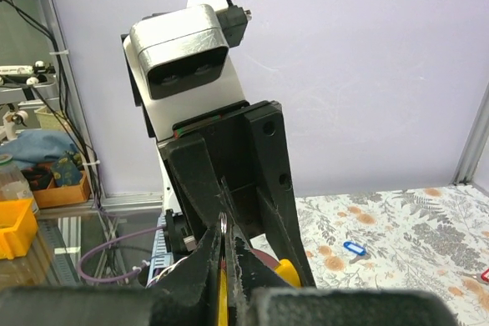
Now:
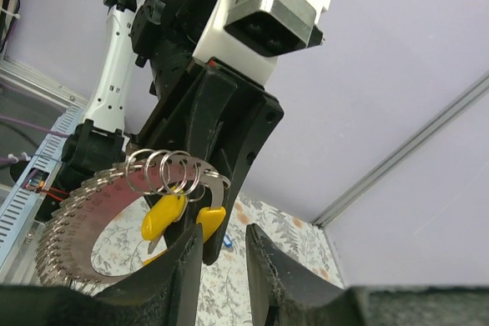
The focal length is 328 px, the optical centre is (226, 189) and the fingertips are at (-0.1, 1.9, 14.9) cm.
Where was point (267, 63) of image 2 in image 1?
[224, 80]
